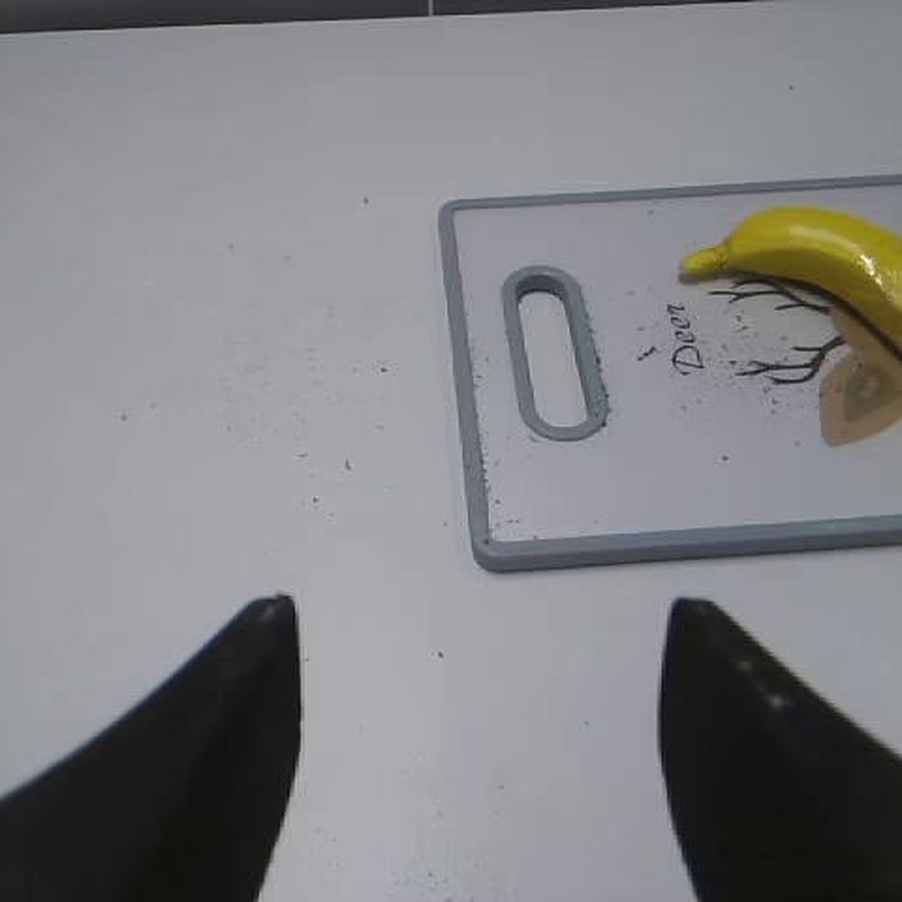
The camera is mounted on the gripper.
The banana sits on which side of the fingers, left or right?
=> right
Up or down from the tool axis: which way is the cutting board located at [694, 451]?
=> down
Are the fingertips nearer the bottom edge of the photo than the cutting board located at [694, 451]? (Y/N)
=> Y
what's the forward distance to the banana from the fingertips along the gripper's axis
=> approx. 344 mm
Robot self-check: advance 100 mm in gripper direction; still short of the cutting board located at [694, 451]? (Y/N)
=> Y
